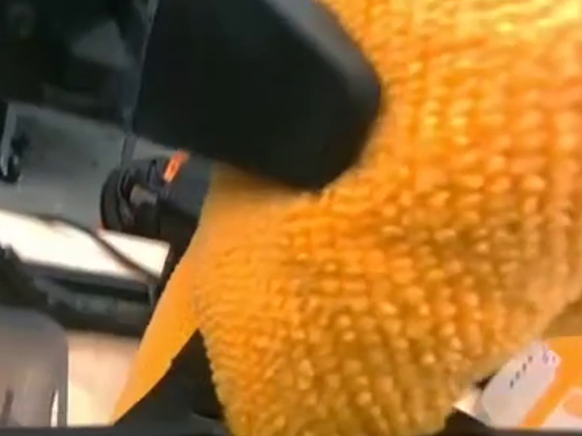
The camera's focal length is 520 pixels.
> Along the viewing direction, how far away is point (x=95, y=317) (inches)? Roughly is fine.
16 in.
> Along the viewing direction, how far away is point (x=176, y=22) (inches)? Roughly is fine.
3 in.
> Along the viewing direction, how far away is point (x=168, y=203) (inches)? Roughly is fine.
17 in.
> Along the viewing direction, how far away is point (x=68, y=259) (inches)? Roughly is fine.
19 in.
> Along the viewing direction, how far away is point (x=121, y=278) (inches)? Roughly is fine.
18 in.
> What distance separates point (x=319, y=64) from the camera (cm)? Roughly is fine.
6 cm.
